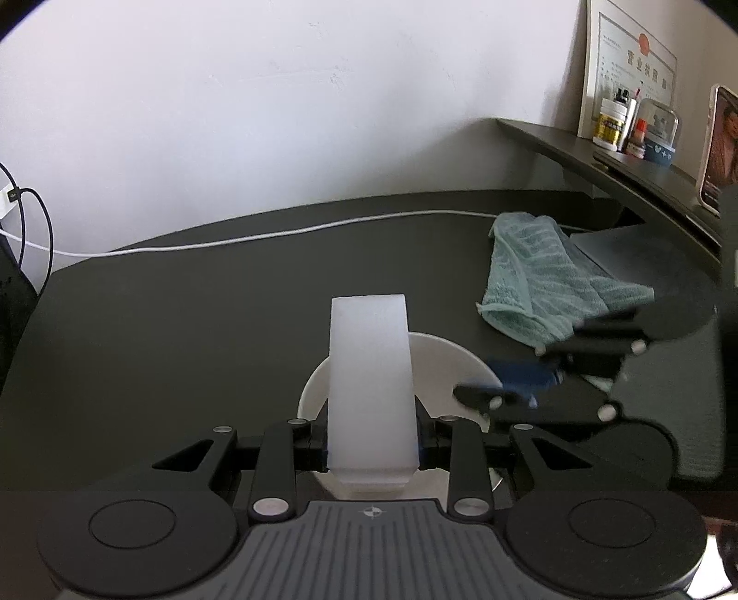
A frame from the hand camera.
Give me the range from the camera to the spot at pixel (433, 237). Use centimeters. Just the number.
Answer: 41.1
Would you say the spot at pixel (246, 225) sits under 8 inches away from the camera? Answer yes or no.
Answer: no
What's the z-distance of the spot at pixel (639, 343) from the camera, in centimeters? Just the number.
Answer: 12.9
